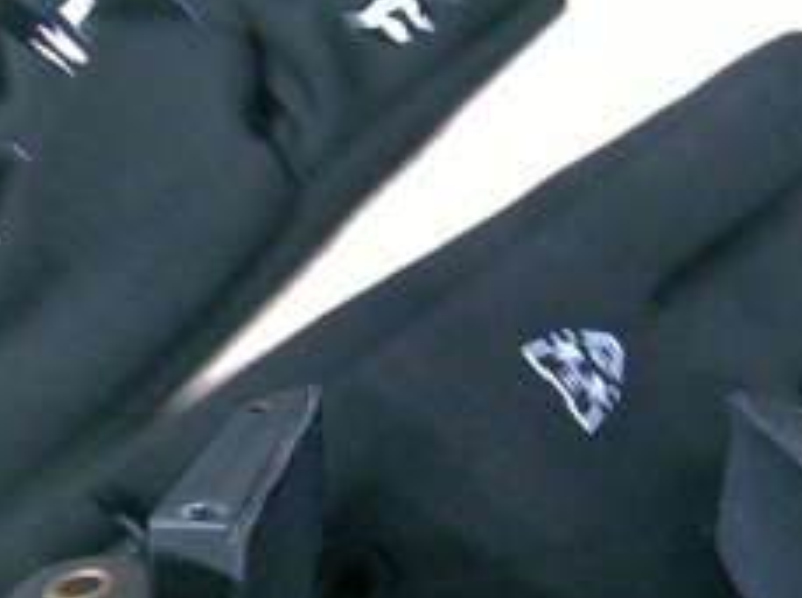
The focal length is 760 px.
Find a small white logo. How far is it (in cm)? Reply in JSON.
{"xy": [576, 375], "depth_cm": 10.7}
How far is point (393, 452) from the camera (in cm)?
10.5
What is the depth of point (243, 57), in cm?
14.4
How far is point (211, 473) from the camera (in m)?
0.078
